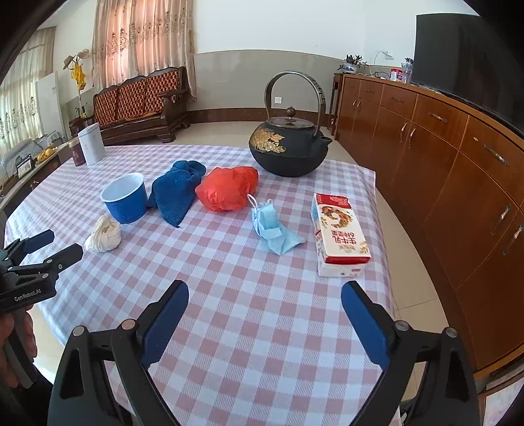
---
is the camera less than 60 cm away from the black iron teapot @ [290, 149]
yes
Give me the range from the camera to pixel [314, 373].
about 13.2 cm
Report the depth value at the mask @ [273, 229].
about 21.4 cm
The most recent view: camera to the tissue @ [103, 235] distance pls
about 20.7 cm
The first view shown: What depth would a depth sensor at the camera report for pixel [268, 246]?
about 22.6 cm
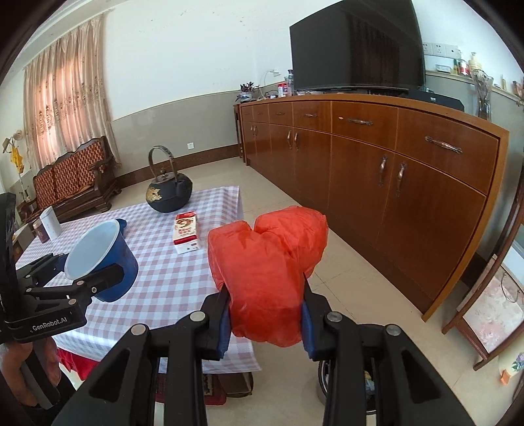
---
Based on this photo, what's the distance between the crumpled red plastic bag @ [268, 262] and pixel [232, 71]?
about 295.0 cm
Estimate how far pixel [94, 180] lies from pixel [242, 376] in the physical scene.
about 241.0 cm
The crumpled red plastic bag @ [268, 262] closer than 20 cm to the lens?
yes
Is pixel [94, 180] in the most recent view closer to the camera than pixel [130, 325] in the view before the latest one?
no
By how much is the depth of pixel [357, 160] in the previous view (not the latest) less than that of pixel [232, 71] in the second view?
62.8 cm
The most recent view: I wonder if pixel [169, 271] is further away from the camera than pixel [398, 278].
no
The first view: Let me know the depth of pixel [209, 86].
about 200.7 cm
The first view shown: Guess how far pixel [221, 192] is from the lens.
about 24.2 cm
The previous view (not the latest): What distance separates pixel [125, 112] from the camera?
about 190.1 cm
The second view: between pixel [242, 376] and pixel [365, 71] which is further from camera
pixel [365, 71]
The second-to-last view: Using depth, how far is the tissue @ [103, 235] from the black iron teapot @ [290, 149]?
about 30.5 cm
